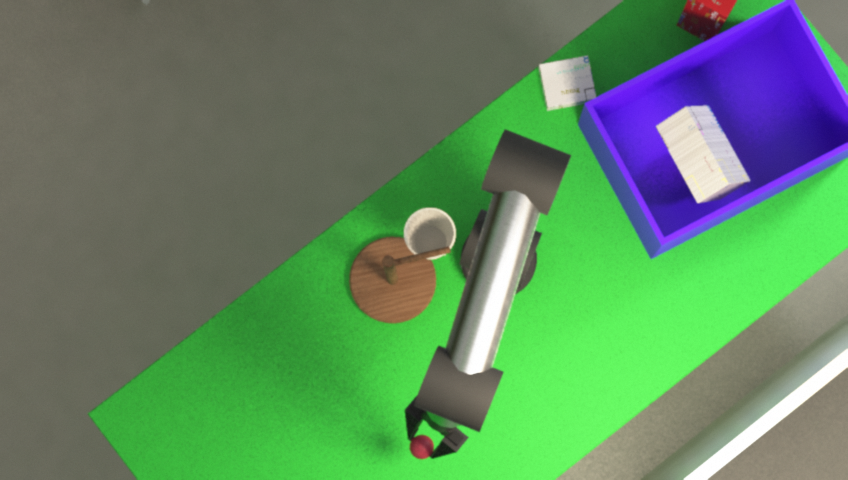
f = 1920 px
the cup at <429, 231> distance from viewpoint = 314 centimeters
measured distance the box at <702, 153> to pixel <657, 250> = 18 centimeters
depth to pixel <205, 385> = 320 centimeters
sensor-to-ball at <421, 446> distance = 307 centimeters
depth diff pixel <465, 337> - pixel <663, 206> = -42 centimeters
